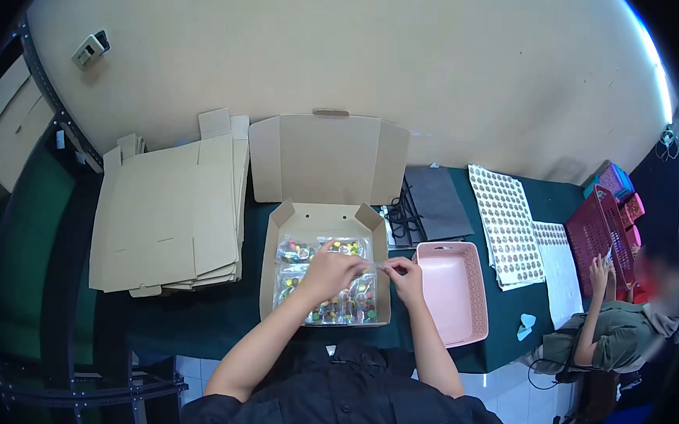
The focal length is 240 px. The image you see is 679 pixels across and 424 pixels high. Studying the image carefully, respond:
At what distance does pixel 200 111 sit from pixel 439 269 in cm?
88.1

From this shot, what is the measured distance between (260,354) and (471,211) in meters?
0.84

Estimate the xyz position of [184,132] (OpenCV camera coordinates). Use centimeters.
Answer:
(-47.6, -25.6, 60.6)

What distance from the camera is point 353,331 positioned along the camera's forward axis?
1.928 ft

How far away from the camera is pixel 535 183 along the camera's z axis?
1.05 meters

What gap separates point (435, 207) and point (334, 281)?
1.790ft

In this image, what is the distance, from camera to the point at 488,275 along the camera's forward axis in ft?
2.30

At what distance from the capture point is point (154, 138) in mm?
597

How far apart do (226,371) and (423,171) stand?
885 millimetres

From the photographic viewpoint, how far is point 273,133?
67.2 centimetres

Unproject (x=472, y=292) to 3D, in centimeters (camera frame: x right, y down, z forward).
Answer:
(44.3, 25.7, 67.4)

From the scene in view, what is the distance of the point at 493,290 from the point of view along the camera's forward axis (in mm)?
676

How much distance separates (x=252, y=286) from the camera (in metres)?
0.65

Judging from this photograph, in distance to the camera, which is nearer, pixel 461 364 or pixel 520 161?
pixel 461 364

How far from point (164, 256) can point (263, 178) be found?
15.29 inches

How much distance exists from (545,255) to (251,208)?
4.013 ft

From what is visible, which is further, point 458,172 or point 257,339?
point 458,172

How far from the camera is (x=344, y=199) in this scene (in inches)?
32.37

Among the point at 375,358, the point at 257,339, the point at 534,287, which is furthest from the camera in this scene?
the point at 534,287

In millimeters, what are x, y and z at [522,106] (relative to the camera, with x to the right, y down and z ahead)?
(908, -533, 847)

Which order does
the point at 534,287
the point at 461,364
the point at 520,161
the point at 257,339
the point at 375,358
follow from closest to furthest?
1. the point at 257,339
2. the point at 375,358
3. the point at 461,364
4. the point at 534,287
5. the point at 520,161

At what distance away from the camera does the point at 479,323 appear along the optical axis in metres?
0.61

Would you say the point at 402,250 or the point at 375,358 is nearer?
the point at 375,358
